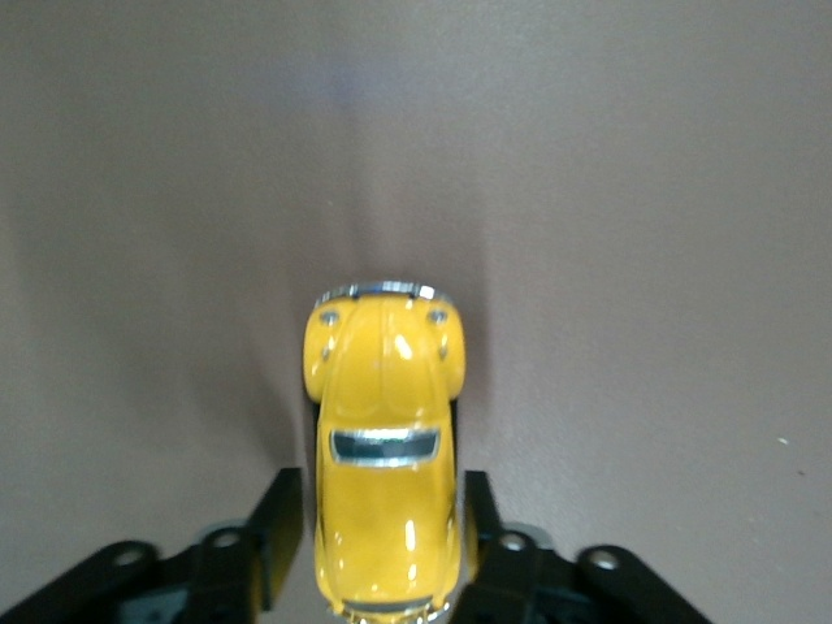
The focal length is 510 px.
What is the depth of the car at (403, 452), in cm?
14.4
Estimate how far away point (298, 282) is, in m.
0.15
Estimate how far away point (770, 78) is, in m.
0.15
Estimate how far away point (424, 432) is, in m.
0.14
